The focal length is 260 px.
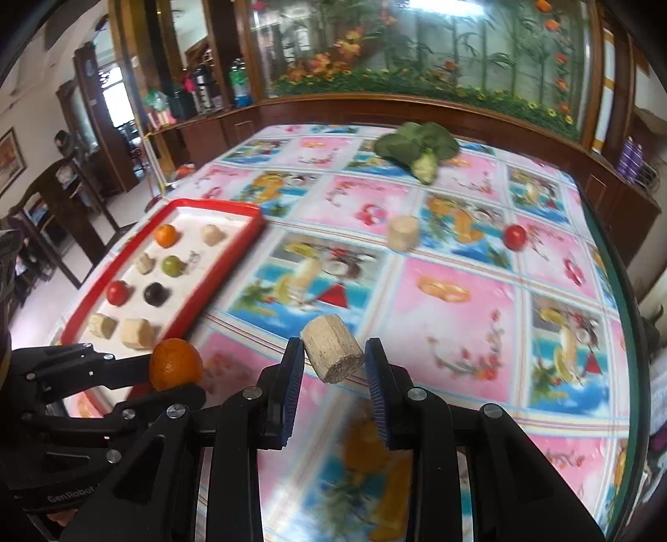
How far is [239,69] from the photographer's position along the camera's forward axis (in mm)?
1002

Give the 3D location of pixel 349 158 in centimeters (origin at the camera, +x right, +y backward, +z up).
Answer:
(3.2, -42.5, 21.5)

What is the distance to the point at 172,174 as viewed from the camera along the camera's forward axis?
1661mm

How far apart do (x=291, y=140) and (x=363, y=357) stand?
53.5cm

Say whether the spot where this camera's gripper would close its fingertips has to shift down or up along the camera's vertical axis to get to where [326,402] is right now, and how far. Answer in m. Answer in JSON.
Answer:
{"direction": "down", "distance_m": 0.054}

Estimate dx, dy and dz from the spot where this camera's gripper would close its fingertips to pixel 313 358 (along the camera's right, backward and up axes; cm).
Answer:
(-0.9, 1.7, 0.0)

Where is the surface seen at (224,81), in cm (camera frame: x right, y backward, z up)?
(-63.3, -109.0, 116.8)

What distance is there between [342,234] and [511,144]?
1127 millimetres

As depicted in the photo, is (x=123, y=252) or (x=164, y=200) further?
(x=164, y=200)

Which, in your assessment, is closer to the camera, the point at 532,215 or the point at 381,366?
the point at 381,366

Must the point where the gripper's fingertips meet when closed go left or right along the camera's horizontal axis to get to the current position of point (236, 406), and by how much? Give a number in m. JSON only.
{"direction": "left", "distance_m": 0.031}

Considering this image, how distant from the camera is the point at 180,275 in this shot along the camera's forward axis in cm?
27.1

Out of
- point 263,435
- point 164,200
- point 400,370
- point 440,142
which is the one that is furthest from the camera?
point 164,200

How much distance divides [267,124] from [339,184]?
48.89 inches

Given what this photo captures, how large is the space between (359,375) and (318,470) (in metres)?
0.08

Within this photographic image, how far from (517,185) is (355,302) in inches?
14.37

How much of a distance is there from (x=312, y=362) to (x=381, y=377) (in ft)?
0.12

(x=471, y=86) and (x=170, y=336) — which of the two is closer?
(x=170, y=336)

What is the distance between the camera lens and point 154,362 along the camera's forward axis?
116 millimetres

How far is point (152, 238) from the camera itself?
0.33 meters

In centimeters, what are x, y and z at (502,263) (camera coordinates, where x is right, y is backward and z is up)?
(18.9, -23.8, 1.7)

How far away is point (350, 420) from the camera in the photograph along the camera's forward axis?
0.16 metres

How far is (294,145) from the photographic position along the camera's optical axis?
0.49m

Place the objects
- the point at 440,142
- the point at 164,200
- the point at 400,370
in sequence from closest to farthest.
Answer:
the point at 400,370, the point at 440,142, the point at 164,200

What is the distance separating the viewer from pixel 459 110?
84.4 cm

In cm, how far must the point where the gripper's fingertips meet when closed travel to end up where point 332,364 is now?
2.3

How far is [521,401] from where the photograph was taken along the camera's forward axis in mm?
146
